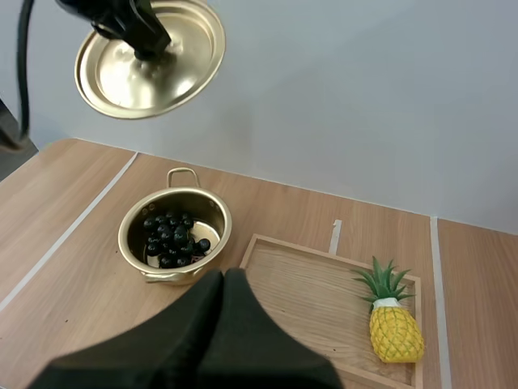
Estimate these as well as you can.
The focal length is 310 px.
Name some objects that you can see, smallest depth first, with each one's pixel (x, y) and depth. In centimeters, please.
- yellow toy pineapple: [396, 336], 36.2 cm
- wooden tray: [312, 295], 45.7 cm
- gold metal pot: [212, 217], 51.1 cm

